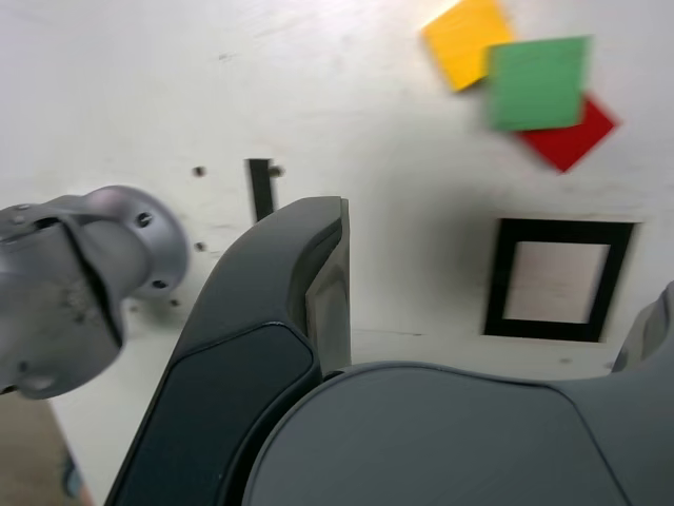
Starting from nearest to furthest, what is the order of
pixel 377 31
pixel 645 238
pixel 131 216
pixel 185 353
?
pixel 185 353
pixel 377 31
pixel 645 238
pixel 131 216

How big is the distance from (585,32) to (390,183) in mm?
146

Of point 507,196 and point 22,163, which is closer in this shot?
point 507,196

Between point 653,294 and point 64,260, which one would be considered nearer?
point 64,260

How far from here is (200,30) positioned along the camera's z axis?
279 mm

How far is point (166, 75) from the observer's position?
0.298 m

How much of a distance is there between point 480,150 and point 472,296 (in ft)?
0.386

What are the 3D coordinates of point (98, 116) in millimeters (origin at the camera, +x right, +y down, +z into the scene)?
(-186, -108, 323)

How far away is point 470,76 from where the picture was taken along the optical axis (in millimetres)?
254

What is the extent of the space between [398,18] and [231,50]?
11.5 cm

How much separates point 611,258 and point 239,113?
0.953 ft

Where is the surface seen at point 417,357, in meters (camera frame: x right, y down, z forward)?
(0.075, 0.094, 0.369)

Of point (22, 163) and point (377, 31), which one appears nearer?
point (377, 31)

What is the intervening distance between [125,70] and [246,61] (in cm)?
9.7

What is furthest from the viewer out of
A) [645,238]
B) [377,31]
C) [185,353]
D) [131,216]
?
[131,216]

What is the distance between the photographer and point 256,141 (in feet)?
1.005

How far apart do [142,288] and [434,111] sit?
0.935 feet

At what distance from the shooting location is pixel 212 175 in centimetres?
32.5

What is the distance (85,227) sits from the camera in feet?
0.991

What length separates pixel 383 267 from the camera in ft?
1.095

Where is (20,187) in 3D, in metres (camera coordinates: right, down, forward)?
(-0.283, -0.060, 0.367)

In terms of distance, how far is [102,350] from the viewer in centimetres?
29.7

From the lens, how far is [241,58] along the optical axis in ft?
0.926
